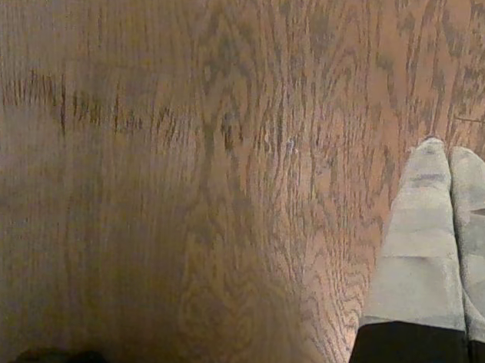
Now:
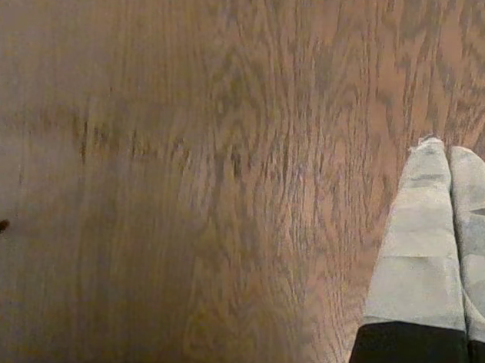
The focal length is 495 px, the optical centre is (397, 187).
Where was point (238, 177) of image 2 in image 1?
[230, 150]
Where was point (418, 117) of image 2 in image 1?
[422, 85]
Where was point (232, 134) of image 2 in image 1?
[221, 103]
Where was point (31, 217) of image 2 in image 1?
[12, 192]
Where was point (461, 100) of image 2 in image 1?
[469, 67]
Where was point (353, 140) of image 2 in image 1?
[352, 109]
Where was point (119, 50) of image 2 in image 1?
[94, 10]
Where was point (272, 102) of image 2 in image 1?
[263, 68]
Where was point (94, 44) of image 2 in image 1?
[67, 3]
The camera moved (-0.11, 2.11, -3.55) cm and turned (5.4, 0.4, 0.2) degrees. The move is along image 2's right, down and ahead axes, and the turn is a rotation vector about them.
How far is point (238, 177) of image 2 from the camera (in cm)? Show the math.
Match in image 1: (230, 150)
Lens distortion: small
Without the rotation = (230, 150) rotated by (-5.4, -0.4, -0.2) degrees = (227, 197)
Parallax in y = 197 − 177 = 20 px
Pixels from centre = 197 − 187 = 10 px
Depth = (focal length × move down − pixels from centre × move ahead) ÷ parallax = (495 × 2.11 − 10 × (-3.55)) ÷ 20 = (1044.45 − (-35.5)) ÷ 20 = 1079.95 ÷ 20 = 54.0 cm
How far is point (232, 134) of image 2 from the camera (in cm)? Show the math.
Match in image 1: (221, 103)
Lens distortion: small
Without the rotation = (221, 103) rotated by (-5.4, -0.4, -0.2) degrees = (219, 151)
Parallax in y = 151 − 134 = 17 px
Pixels from centre = 151 − 187 = -36 px
Depth = (focal length × move down − pixels from centre × move ahead) ÷ parallax = (495 × 2.11 − (-36) × (-3.55)) ÷ 17 = (1044.45 − 127.8) ÷ 17 = 916.65 ÷ 17 = 53.9 cm
